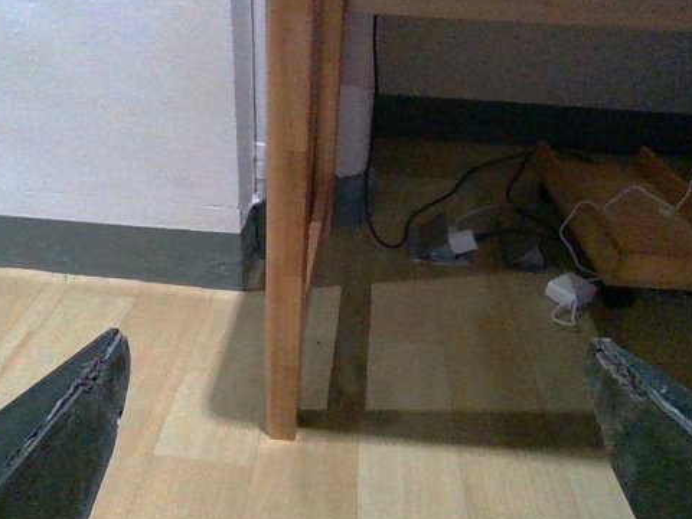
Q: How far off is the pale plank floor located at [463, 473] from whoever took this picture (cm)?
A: approximately 67.9 cm
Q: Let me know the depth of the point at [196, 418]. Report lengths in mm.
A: approximately 716 mm
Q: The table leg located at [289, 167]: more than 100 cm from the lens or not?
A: no
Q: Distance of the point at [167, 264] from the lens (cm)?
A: approximately 91.8 cm
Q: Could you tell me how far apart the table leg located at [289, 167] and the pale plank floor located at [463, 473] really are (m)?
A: approximately 0.417 m
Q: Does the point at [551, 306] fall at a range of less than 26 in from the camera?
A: no
